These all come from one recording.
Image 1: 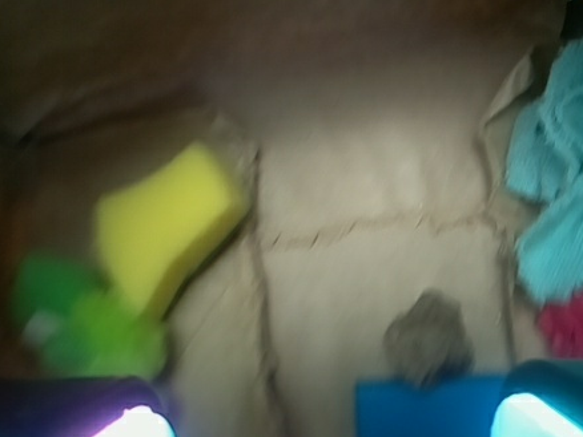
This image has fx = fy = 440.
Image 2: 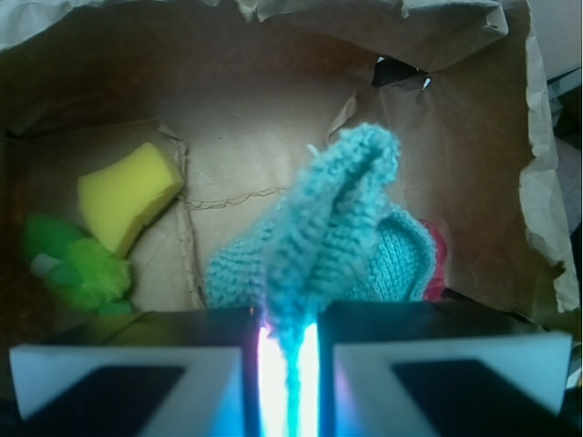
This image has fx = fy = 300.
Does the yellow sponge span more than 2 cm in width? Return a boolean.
true
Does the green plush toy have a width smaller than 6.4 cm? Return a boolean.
true
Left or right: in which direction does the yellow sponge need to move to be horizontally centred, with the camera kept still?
right
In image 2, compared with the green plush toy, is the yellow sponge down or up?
up
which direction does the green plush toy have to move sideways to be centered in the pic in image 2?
right
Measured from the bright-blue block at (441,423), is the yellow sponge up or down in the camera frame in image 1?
up
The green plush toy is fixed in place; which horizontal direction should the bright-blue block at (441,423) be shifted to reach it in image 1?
left
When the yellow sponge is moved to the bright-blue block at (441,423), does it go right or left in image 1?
right
